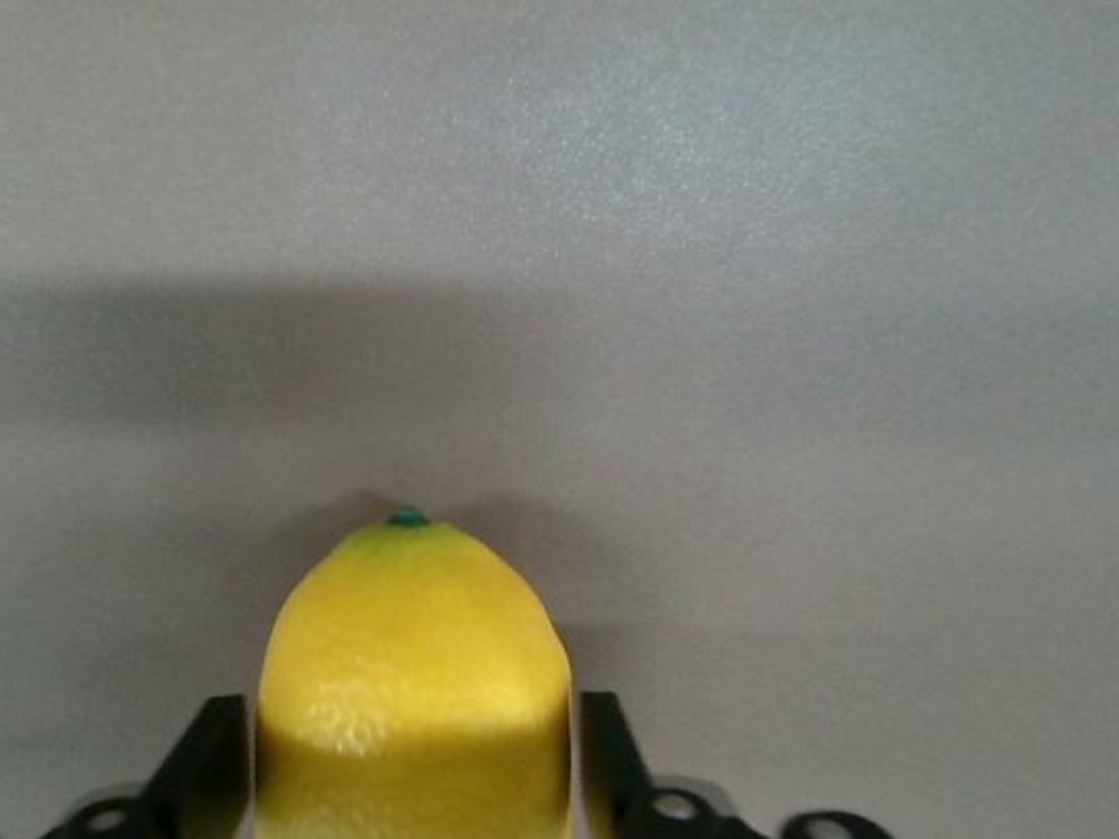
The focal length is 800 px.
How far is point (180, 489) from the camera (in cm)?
17.7
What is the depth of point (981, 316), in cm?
16.7
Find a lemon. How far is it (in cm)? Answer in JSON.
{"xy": [415, 668], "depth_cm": 13.5}
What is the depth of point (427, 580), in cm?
14.6
